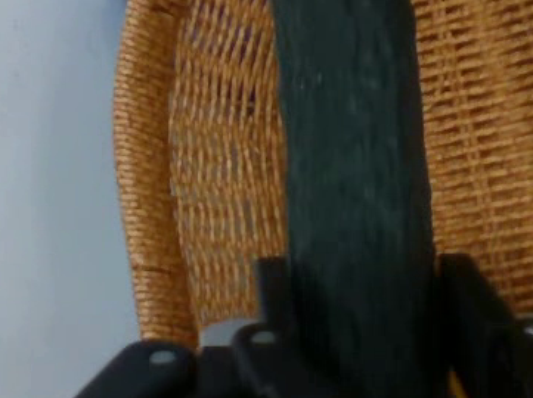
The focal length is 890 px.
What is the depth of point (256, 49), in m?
0.34
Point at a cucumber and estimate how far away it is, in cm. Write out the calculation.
Location: (346, 118)
Edge pixels: (287, 151), (422, 139)
Size in the image = sqrt((422 - 287)^2 + (151 - 139)^2) = 136 px
Real size ≈ 2.7 cm
Distance = focal length * real size / size in the image = 890 * 2.7 / 136 = 17.7 cm
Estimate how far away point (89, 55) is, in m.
0.46
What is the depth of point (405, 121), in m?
0.17
